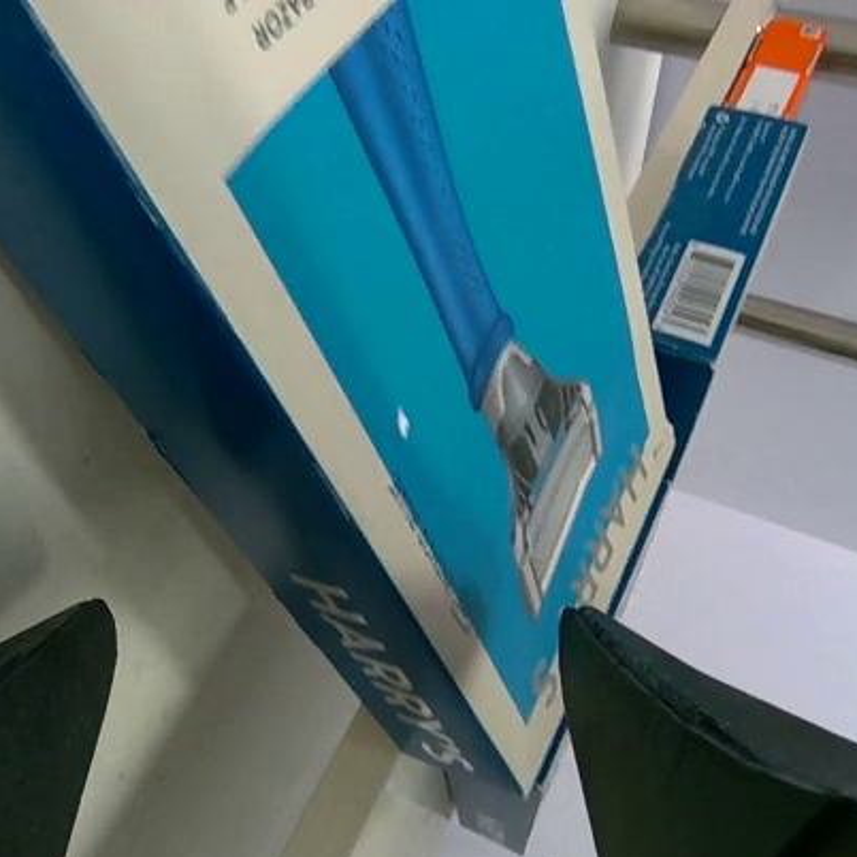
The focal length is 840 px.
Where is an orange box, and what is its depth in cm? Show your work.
Pixel: (777, 75)
Opposite edges: (750, 55), (809, 80)
Span in pixels = √((809 - 750)² + (80 - 55)²) = 64 px
True span ≈ 2.6 cm
Depth = focal length × true span / span in pixels = 840 × 2.6 / 64 = 34.1 cm
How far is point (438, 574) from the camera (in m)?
0.14
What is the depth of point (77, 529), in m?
0.16
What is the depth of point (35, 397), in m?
0.14
